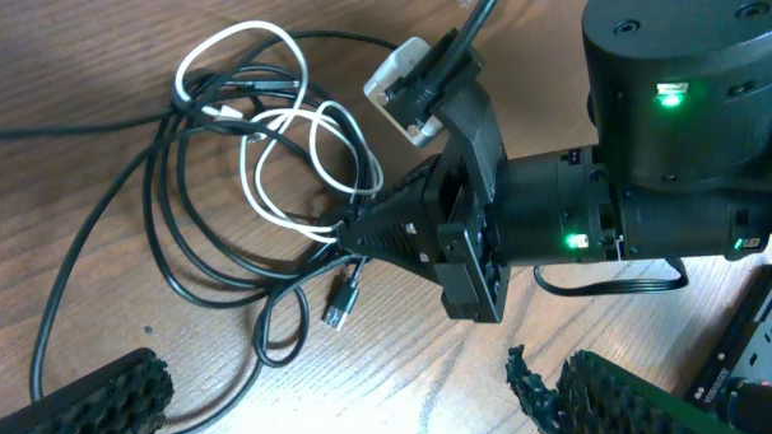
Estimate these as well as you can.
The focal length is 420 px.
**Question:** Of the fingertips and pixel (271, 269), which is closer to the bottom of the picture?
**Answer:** The fingertips.

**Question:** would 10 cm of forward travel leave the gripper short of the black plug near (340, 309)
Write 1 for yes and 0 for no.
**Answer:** 1

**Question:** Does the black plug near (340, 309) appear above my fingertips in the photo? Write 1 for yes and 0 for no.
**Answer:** 1.

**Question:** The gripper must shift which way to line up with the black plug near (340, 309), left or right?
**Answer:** Left.

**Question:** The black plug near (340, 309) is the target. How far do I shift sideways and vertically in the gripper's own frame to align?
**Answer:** 1.8 cm left / 10.1 cm down.

